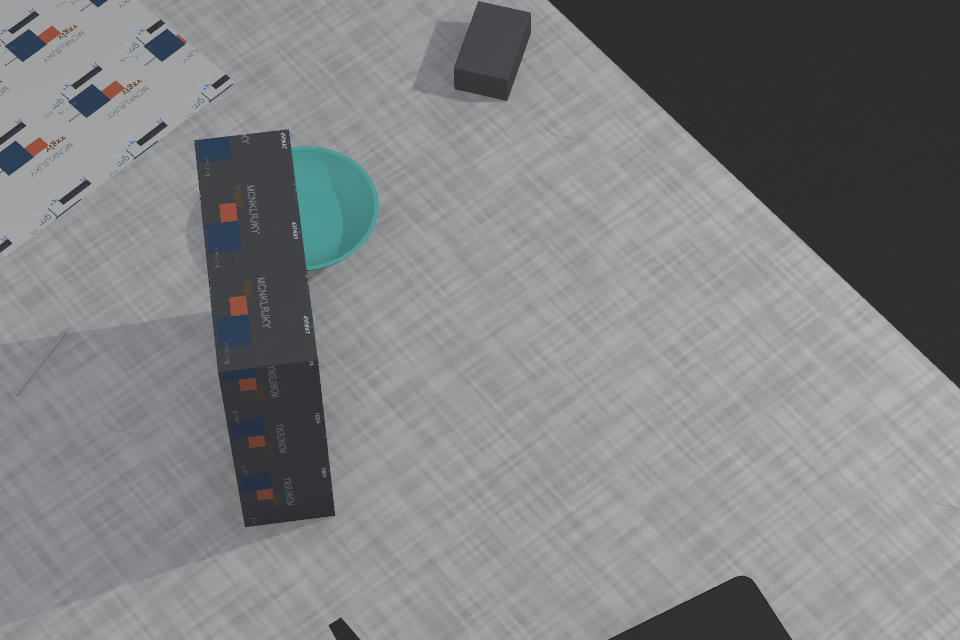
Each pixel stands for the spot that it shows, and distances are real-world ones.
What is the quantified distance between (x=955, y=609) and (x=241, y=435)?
1.497 ft

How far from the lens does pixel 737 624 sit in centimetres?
160.9

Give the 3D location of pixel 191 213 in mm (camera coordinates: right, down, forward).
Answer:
(-197, -73, 1789)

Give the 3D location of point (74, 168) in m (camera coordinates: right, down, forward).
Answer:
(-0.280, -0.105, 1.810)

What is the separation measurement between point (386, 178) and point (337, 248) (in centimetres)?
6.9

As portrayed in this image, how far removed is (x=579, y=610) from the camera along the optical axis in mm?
1628

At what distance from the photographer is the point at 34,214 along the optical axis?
5.870 ft

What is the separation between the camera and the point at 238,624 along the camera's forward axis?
5.327 ft

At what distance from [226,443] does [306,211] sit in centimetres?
18.5

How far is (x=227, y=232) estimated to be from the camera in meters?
1.549

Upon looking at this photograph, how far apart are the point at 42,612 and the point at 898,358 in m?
0.578

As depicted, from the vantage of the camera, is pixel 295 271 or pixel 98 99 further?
pixel 98 99

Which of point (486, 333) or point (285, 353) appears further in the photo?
point (486, 333)

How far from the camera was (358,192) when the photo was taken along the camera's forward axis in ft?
5.853

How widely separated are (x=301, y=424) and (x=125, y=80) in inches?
15.66

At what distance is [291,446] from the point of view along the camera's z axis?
1581 mm

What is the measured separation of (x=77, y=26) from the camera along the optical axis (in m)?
1.876

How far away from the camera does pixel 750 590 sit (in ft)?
5.318

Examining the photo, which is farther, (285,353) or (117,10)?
(117,10)

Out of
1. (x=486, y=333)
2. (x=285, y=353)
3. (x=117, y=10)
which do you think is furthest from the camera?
(x=117, y=10)

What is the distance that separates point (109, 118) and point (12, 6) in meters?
0.127

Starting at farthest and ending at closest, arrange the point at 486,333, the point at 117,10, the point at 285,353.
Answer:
the point at 117,10, the point at 486,333, the point at 285,353

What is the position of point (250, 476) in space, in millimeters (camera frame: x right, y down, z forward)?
(-141, 96, 1605)
